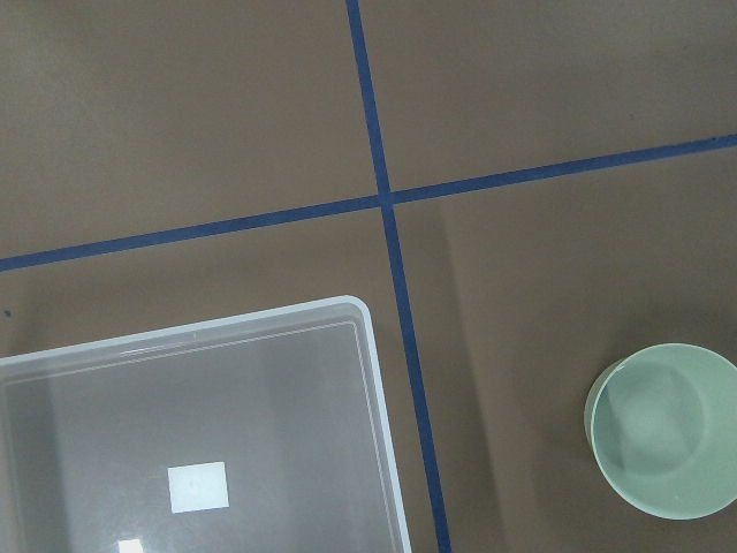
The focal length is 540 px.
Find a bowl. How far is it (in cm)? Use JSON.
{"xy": [667, 429], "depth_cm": 40.8}
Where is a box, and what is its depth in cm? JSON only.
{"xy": [197, 438], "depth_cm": 41.7}
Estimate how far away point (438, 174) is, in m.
0.43
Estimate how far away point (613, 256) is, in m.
0.42
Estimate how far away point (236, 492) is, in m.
0.41
